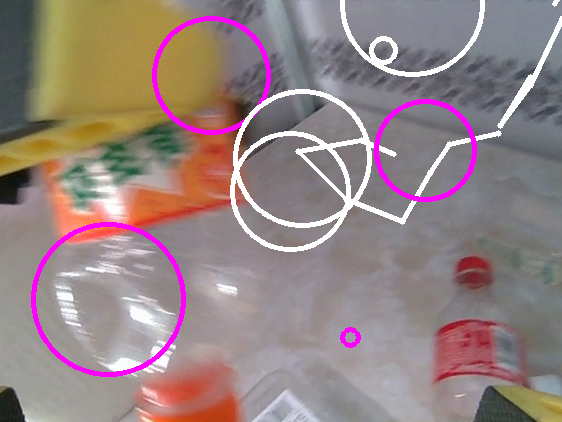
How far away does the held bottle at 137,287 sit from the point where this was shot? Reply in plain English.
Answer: The range from the camera to the held bottle at 137,287 is 120 millimetres.
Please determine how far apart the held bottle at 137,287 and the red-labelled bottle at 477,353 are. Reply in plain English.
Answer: Measured in 3D, the distance from the held bottle at 137,287 to the red-labelled bottle at 477,353 is 279 millimetres.
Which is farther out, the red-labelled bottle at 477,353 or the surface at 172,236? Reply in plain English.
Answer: Seen from the camera, of the red-labelled bottle at 477,353 and the surface at 172,236 the further one is the red-labelled bottle at 477,353.
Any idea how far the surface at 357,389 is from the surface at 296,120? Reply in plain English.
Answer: The real-world distance between the surface at 357,389 and the surface at 296,120 is approximately 568 millimetres.
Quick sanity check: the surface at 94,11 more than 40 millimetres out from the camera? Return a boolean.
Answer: True
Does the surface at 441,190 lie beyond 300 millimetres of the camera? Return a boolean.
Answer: True
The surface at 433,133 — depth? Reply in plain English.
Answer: Seen from the camera, the surface at 433,133 lies at a depth of 649 millimetres.
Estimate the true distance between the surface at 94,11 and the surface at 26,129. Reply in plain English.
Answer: The 3D distance between the surface at 94,11 and the surface at 26,129 comes to 26 millimetres.
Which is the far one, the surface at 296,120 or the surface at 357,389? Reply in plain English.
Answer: Of the pair the surface at 296,120 and the surface at 357,389, the one farther out is the surface at 296,120.
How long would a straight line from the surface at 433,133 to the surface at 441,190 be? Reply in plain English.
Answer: A straight line from the surface at 433,133 to the surface at 441,190 would be 124 millimetres long.
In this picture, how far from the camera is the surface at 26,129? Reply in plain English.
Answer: The surface at 26,129 is at a depth of 84 millimetres.
